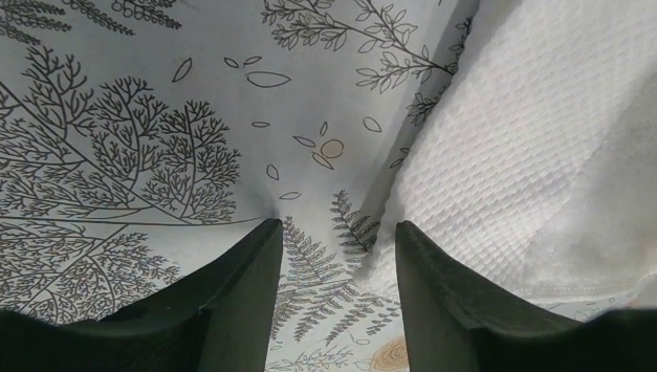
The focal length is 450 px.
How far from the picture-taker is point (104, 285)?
151 millimetres

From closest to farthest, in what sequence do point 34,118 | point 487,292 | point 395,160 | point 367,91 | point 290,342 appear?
point 487,292 < point 34,118 < point 367,91 < point 395,160 < point 290,342

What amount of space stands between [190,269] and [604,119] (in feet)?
0.495

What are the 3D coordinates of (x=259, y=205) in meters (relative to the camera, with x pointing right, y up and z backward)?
(-0.022, -0.006, -0.146)

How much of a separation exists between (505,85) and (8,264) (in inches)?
6.06

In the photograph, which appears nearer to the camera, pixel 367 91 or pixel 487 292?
pixel 487 292

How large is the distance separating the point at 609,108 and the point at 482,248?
0.069 meters

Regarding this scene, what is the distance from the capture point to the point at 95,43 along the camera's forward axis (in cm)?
9.9

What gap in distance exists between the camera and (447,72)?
130 millimetres

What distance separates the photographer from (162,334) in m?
0.055

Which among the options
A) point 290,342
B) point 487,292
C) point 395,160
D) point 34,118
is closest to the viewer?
point 487,292

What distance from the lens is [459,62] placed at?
4.91 inches

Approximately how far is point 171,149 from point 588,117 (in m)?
0.132

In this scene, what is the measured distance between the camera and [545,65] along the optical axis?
0.414 ft

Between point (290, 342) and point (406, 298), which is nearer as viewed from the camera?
point (406, 298)

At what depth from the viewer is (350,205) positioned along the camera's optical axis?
0.158 m

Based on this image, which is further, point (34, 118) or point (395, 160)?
point (395, 160)

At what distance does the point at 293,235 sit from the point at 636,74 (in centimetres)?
12.4

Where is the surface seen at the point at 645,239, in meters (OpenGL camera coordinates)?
(0.147, -0.025, -0.203)

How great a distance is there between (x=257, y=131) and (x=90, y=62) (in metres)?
0.044

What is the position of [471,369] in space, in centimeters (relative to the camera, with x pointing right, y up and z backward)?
(1.9, -2.4, -6.0)

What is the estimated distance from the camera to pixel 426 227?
0.162 metres

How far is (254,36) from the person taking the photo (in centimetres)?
10.7
